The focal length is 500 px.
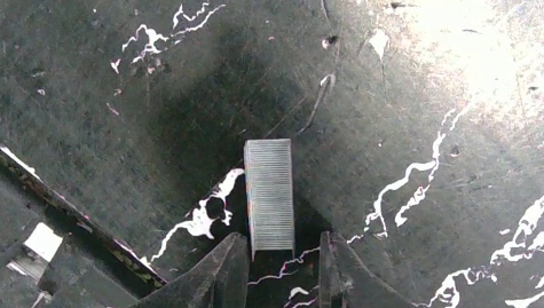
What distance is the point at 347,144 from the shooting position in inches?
5.56

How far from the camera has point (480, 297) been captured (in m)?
0.151

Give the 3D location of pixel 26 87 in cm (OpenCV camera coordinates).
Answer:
(-6.8, -1.8, 14.3)

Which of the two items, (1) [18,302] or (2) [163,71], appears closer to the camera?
(2) [163,71]

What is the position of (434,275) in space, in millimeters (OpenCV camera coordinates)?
(51, 38, 150)

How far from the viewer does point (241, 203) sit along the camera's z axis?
0.148 metres

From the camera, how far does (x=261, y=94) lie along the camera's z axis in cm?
13.9

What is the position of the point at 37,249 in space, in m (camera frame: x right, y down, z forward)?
(-0.074, 0.030, 0.161)

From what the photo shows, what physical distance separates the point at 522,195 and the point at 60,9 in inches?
5.48

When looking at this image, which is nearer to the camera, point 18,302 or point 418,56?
point 418,56

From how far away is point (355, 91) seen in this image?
0.137 m

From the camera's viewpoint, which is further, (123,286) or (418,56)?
(123,286)

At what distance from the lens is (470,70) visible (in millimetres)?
133

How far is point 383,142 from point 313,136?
2.0 cm

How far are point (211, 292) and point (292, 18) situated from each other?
7.5 centimetres

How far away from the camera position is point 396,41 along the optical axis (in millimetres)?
133

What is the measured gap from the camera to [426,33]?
0.431 feet

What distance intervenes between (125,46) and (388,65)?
0.071 meters

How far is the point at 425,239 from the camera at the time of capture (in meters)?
0.147

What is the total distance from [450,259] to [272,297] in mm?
57

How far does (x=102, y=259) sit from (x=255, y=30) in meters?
0.088
